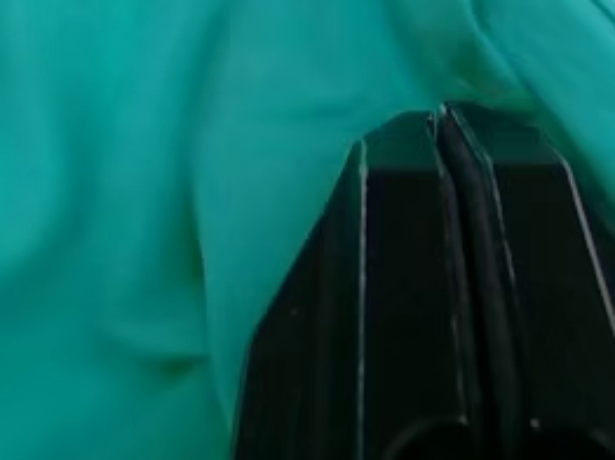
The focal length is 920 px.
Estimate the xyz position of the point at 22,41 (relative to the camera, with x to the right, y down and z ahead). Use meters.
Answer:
(-0.034, -0.022, 0.109)

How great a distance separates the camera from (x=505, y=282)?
0.209 ft

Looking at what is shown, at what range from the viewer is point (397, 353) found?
0.061m

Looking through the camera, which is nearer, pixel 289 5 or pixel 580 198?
pixel 580 198

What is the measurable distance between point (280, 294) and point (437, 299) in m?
0.013

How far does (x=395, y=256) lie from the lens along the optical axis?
66mm

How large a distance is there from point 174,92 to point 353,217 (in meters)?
0.044

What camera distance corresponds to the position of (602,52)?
90 mm

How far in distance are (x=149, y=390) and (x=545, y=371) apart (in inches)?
2.05

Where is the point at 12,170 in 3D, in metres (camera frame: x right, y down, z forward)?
(-0.033, -0.007, 0.105)

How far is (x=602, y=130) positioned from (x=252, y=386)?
0.149ft

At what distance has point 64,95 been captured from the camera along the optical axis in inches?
4.24

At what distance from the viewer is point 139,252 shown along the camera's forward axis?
0.103m

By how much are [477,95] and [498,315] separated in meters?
0.037

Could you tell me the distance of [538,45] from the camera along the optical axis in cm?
9.2

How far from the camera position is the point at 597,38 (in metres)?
0.091

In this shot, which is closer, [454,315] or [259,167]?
[454,315]

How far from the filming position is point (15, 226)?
10.3 cm

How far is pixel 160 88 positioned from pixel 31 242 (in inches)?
0.88

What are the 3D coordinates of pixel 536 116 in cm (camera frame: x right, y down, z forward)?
(2.3, -1.1, 9.0)

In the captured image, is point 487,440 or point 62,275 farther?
point 62,275
